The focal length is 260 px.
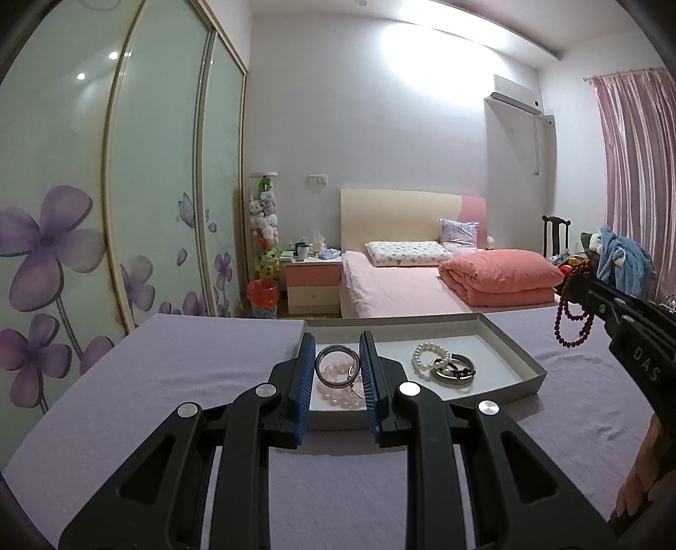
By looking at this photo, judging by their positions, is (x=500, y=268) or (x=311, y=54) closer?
(x=500, y=268)

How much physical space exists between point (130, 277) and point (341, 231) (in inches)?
69.03

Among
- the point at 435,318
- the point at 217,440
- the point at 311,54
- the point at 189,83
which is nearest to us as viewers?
the point at 217,440

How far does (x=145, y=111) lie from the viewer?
0.708m

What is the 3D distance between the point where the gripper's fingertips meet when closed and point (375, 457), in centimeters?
16.5

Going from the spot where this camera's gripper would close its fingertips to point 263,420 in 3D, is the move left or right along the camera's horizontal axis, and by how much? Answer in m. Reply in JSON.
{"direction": "left", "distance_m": 0.022}

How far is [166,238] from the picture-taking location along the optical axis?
105.5 cm

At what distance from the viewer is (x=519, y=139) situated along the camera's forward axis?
2.139 meters

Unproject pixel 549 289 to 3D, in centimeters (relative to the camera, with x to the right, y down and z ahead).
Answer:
(127.6, 8.7, 118.3)

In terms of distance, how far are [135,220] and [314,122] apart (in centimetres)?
180.3

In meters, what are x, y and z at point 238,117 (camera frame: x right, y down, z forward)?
(-0.871, -1.371, 1.866)

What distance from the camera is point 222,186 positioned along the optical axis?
1.732m

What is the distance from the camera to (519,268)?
47.09 inches

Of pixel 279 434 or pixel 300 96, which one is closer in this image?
pixel 279 434

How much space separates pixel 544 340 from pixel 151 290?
4.382 feet

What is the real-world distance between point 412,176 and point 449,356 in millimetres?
2203

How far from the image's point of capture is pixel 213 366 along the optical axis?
1.106 feet

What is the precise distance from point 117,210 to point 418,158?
7.640 feet

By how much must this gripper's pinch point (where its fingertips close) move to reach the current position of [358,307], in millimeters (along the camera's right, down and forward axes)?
(107, 138, 1227)

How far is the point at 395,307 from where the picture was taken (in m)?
1.282

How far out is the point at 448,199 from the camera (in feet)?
7.352

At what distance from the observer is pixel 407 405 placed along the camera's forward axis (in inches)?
2.86

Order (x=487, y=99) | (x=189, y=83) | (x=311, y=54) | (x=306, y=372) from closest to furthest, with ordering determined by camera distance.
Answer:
(x=306, y=372) → (x=189, y=83) → (x=311, y=54) → (x=487, y=99)

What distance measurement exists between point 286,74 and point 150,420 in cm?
266.1

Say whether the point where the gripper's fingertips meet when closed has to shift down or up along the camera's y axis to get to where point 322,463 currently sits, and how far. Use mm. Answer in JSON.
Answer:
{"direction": "down", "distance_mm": 144}

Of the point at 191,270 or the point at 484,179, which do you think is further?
the point at 484,179

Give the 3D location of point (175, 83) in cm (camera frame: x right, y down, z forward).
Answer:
(-82.6, -97.3, 86.5)
